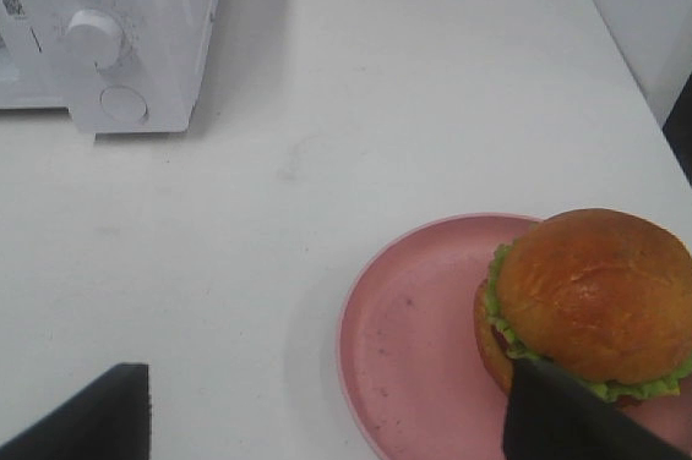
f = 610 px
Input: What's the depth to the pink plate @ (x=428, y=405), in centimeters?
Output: 36.1 cm
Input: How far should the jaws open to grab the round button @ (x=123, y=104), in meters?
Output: 0.036 m
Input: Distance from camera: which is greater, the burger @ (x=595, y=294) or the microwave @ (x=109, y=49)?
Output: the microwave
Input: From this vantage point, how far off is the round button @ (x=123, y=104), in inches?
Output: 19.3 in
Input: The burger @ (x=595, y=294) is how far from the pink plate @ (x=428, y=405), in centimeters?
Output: 12.1 cm
